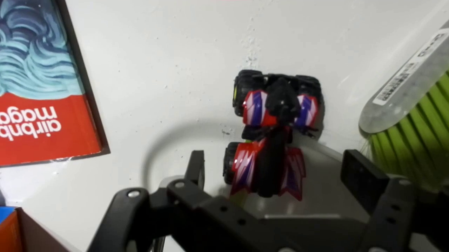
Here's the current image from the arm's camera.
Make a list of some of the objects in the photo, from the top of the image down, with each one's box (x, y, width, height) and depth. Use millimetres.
- green bristle brush: [359, 22, 90, 170]; 154 mm
- red toy atv: [223, 70, 99, 131]; 141 mm
- orange blue box: [0, 206, 24, 46]; 200 mm

